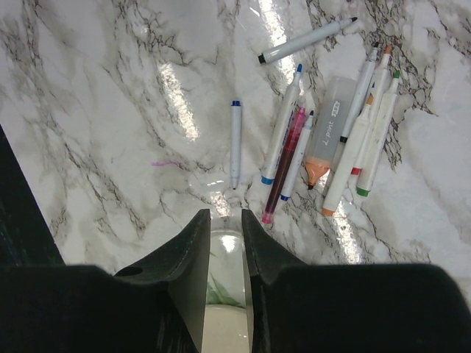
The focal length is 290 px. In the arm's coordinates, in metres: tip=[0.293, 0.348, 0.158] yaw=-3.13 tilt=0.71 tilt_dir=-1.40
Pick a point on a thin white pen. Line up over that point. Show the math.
Thin white pen: pixel (288, 185)
Where the gripper would land: (250, 174)
Gap right in the picture ≈ 0.037 m
Gap up in the picture ≈ -0.009 m
Picture right, in the arm's axes = (cos(yaw), sin(yaw)) = (cos(-3.13), sin(-3.13)) = (-1.000, -0.012)
Picture up, in the arm's axes = (-sin(yaw), cos(yaw)) = (0.012, -1.000)
Move = gap right × picture right + gap up × picture up = 0.037 × (-1.000, -0.012) + (-0.009) × (0.012, -1.000) = (-0.037, 0.009) m
Goal = tip + move = (0.293, 0.348) + (-0.037, 0.009) = (0.256, 0.357) m
Length of the move = √((-0.037)² + 0.009²) = 0.038 m
Already lined up (within 0.02 m)? 0.038 ≥ 0.02, so no
